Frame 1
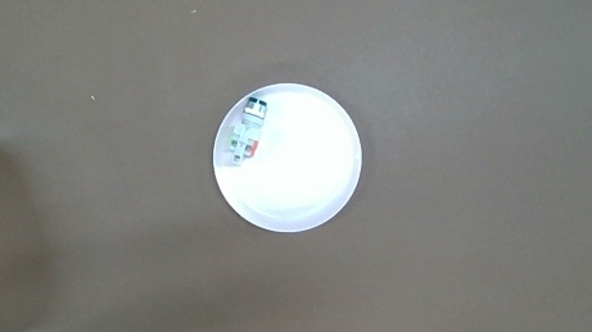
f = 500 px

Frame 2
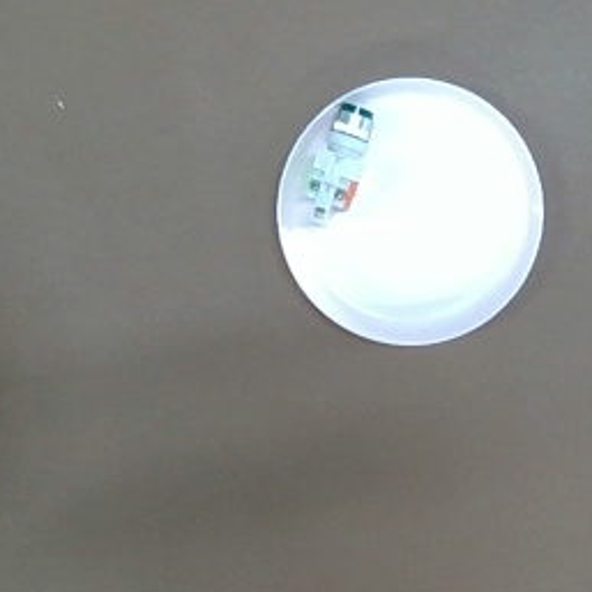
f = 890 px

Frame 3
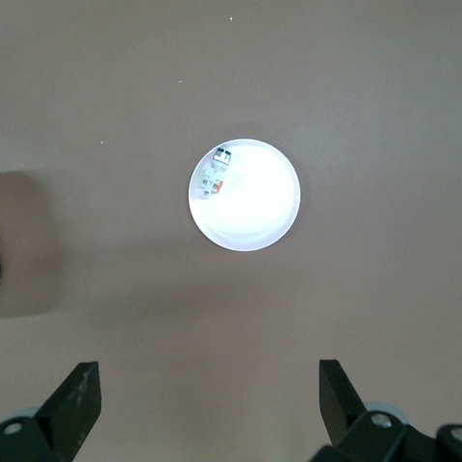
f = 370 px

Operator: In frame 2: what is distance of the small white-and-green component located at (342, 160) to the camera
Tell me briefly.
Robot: About 59.7cm.
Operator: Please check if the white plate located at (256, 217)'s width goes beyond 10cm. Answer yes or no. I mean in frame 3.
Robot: yes
